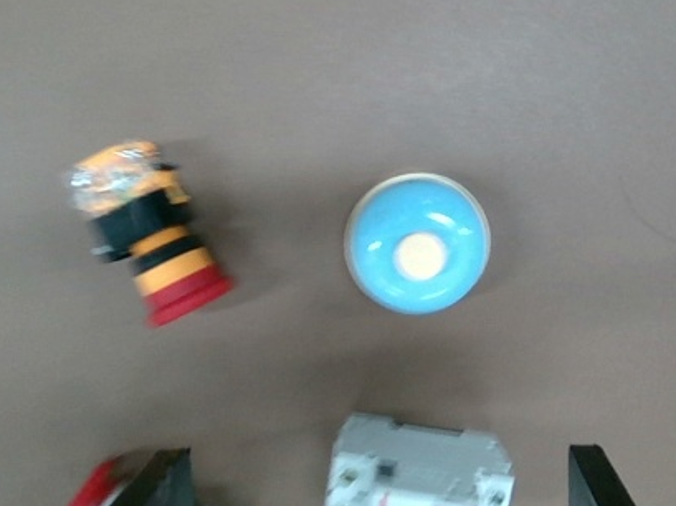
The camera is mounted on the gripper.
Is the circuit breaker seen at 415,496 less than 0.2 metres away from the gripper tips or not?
yes

